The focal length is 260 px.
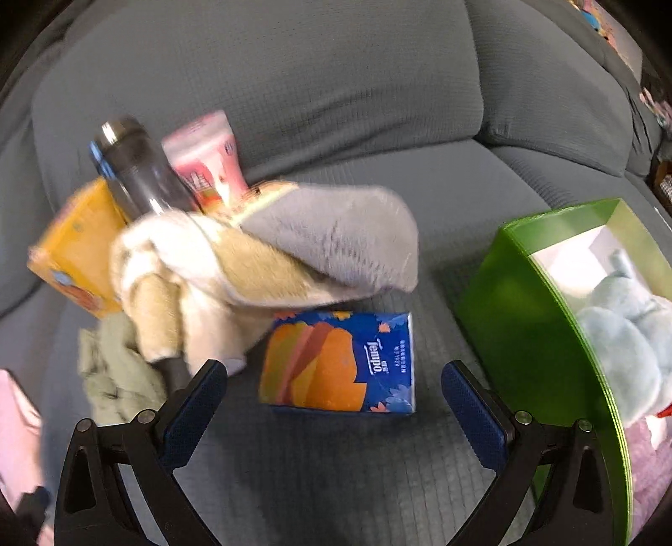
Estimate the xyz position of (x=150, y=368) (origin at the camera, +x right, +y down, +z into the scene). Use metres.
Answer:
(-0.112, 0.049, 0.124)

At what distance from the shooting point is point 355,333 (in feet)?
0.39

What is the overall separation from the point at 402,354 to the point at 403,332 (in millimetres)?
11

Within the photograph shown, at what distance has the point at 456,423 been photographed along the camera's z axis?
0.11 meters

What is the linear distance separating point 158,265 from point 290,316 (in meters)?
0.09

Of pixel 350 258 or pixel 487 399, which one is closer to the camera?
pixel 487 399

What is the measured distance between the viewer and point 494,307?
4.16 inches

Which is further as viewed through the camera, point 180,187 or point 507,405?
point 180,187

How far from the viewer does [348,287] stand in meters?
0.14

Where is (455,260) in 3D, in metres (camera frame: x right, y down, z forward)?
(0.088, -0.019, 0.173)

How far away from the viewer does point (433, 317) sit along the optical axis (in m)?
0.15

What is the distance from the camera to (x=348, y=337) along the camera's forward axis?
0.12 meters

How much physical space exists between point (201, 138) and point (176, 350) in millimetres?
160

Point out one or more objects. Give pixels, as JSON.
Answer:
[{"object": "pale blue plush toy", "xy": [630, 332]}]

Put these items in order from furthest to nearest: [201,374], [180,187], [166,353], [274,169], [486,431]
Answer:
[274,169] > [180,187] > [166,353] > [201,374] > [486,431]

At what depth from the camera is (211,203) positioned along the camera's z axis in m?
0.21

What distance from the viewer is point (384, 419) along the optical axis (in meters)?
0.12

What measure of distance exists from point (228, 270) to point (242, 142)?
170 mm
